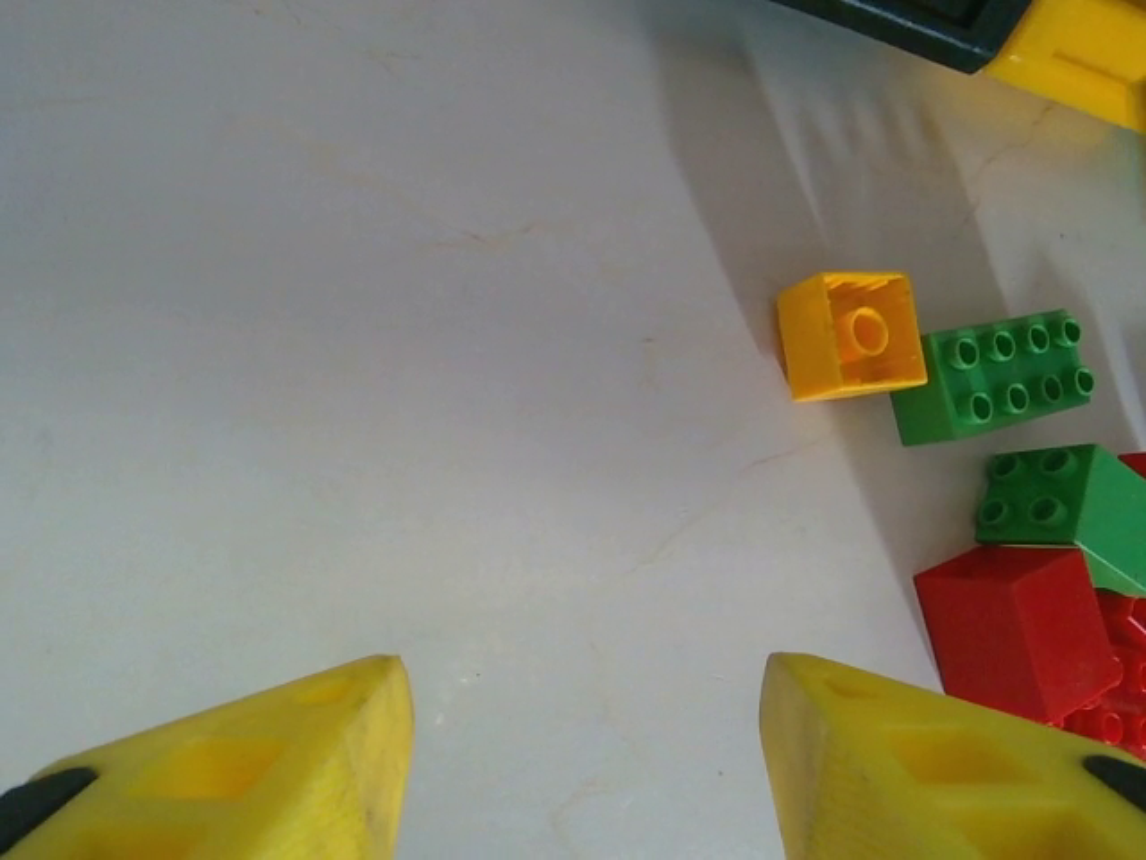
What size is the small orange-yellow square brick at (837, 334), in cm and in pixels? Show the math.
Real size ≈ 3.6 cm
Edge pixels: (783, 343), (916, 322)
Size in the image = √((916 - 783)² + (343 - 322)²) = 135 px
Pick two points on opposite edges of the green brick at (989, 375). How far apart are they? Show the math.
Real size ≈ 3.0 cm
Edge pixels: (981, 326), (999, 426)
Size in the image = √((999 - 981)² + (426 - 326)²) = 102 px
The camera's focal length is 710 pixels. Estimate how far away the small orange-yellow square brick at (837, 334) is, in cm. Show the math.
Distance from the camera = focal length × real size / size in the image = 710 × 3.6 / 135 = 18.9 cm
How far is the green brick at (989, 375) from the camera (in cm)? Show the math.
Distance from the camera = focal length × real size / size in the image = 710 × 3.0 / 102 = 20.9 cm
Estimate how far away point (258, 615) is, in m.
0.144
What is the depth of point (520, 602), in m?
0.164
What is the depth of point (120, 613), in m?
0.135
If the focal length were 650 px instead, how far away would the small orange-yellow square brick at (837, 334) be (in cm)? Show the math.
Distance from the camera = focal length × real size / size in the image = 650 × 3.6 / 135 = 17.3 cm
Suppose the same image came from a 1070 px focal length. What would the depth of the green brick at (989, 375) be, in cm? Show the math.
Distance from the camera = focal length × real size / size in the image = 1070 × 3.0 / 102 = 31.5 cm
